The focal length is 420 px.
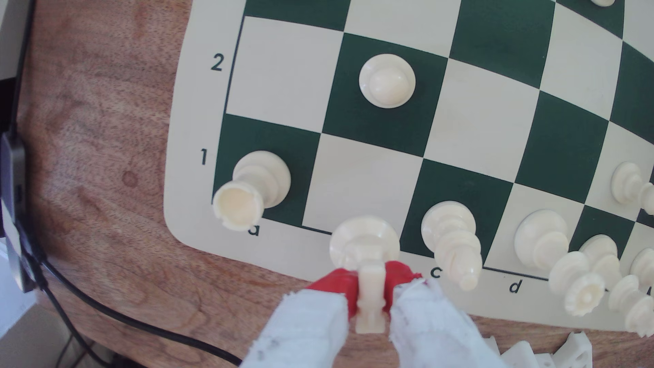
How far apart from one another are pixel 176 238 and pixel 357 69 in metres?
0.10

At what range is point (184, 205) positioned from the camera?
0.16 metres

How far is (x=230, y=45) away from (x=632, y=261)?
0.20 meters

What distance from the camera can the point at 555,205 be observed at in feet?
0.48

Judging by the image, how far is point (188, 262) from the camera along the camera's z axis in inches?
6.60

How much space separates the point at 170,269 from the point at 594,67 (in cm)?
19.7

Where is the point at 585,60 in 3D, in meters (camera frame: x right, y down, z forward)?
(0.092, -0.051, 0.127)

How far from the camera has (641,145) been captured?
0.14m

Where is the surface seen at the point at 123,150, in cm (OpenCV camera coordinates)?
(-9.2, -1.8, 15.3)

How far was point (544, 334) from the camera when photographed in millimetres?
167

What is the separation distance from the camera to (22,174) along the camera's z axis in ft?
0.50

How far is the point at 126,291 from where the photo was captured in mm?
178

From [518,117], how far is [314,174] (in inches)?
3.02

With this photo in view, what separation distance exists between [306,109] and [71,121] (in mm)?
112

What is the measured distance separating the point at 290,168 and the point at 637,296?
0.457ft

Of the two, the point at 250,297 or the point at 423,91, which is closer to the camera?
the point at 423,91

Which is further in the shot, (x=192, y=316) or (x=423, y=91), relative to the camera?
(x=192, y=316)

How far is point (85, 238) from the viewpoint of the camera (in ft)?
0.56

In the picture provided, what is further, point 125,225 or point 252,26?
point 125,225

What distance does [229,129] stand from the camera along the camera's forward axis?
5.76 inches

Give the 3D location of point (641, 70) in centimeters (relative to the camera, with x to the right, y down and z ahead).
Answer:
(12.7, -5.2, 12.5)
